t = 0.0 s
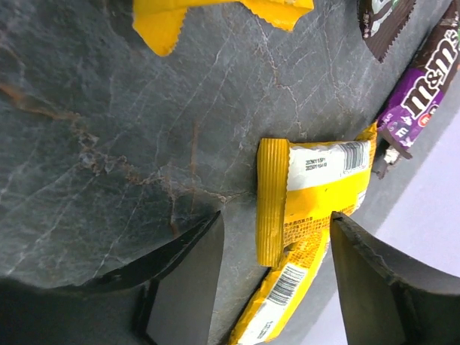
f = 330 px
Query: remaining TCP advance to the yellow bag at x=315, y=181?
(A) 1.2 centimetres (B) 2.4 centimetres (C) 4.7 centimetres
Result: B
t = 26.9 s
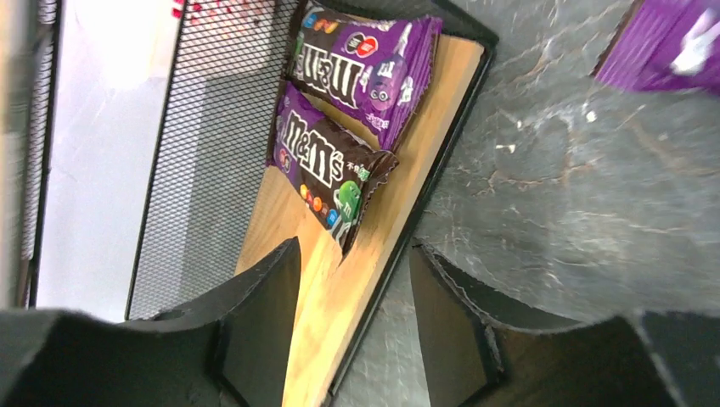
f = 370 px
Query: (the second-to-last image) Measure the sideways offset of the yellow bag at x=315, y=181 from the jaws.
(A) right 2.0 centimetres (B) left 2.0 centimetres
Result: A
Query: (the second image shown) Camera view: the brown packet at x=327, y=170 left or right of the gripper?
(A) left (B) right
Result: A
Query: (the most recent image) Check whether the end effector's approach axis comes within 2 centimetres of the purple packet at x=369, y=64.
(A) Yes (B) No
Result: B
